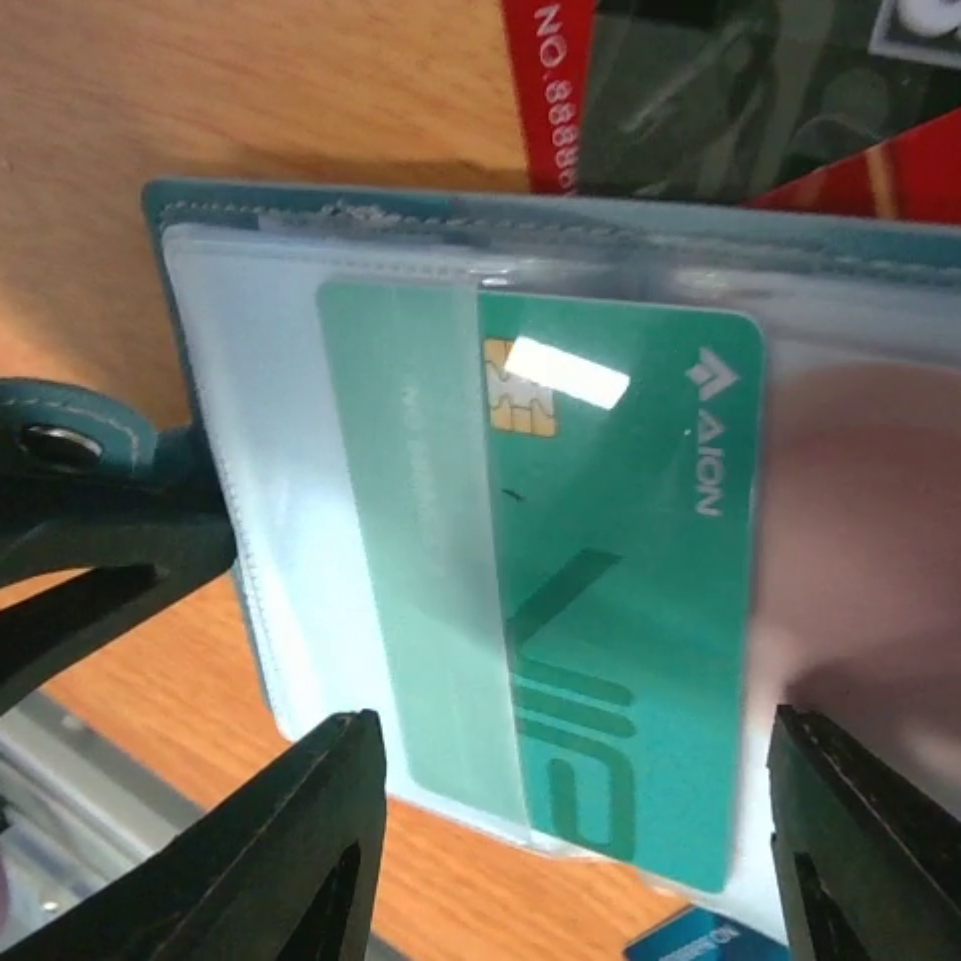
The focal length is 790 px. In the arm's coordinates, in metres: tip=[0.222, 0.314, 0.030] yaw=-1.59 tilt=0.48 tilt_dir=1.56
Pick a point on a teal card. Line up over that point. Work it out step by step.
Teal card: at (611, 419)
Spot straight below the gripper: (616, 699)
Error right in the picture ~ -0.001 m
Error up in the picture ~ 0.040 m
Picture right, in the arm's axes = (cos(yaw), sin(yaw)) = (cos(-1.59), sin(-1.59)) = (-0.019, -1.000)
Picture up, in the arm's axes = (-sin(yaw), cos(yaw)) = (1.000, -0.019)
Move = error right * picture right + error up * picture up = -0.001 * (-0.019, -1.000) + 0.040 * (1.000, -0.019) = (0.040, 0.000) m
Goal = tip + move = (0.222, 0.314) + (0.040, 0.000) = (0.262, 0.314) m
Length of the move = sqrt(0.040**2 + 0.000**2) = 0.040 m
Lined up before moving (within 0.02 m)? 0.040 >= 0.02, so no
